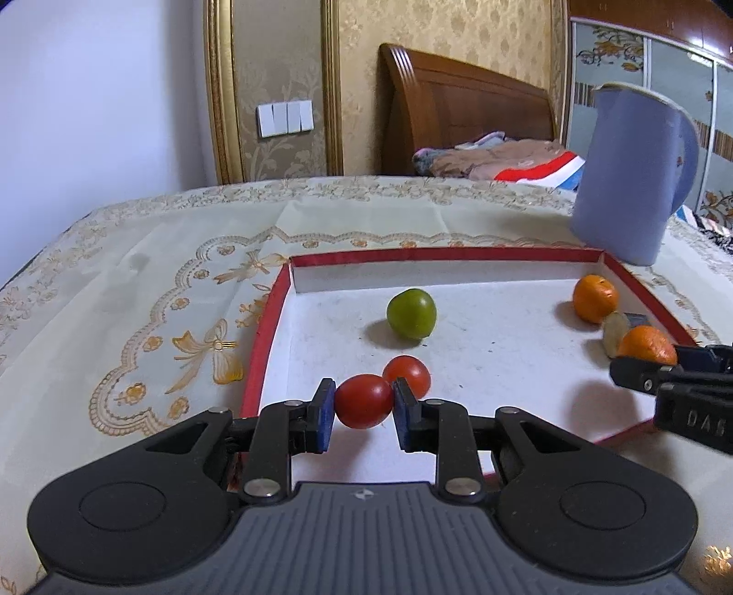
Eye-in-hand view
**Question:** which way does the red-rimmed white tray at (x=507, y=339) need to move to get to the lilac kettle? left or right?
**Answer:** right

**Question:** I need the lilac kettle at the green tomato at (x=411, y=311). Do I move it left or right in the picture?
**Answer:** left

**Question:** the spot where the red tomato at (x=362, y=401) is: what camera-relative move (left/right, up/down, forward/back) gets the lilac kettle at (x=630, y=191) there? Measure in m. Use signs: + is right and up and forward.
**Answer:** -0.334, -0.180, -0.183

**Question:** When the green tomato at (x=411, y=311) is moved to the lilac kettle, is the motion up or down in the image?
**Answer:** up

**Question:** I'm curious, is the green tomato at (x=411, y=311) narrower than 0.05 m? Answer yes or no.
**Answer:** Yes.

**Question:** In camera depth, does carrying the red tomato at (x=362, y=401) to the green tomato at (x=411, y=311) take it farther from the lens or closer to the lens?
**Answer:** farther

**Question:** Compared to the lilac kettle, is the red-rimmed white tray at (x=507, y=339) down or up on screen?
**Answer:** down

